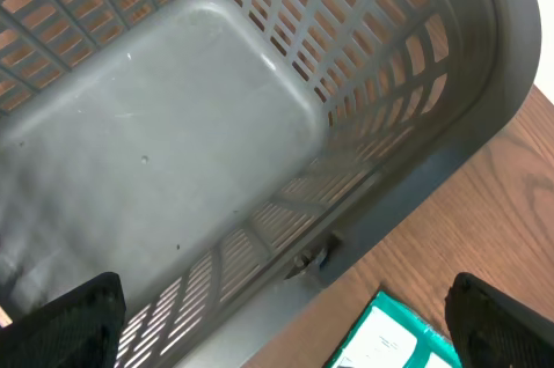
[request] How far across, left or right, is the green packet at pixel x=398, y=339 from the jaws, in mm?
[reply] right: 125 millimetres
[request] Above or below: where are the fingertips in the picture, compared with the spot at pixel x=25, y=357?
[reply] above
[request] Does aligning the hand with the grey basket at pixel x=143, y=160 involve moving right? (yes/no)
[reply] no
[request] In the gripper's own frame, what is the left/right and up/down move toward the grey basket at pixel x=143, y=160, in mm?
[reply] left: 151 millimetres; down: 105 millimetres
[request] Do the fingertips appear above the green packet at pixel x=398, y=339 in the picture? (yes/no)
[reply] yes
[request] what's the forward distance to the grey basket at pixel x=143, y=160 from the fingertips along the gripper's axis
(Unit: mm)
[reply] 289 millimetres
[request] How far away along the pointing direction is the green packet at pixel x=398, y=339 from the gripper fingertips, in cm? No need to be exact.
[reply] 21 centimetres
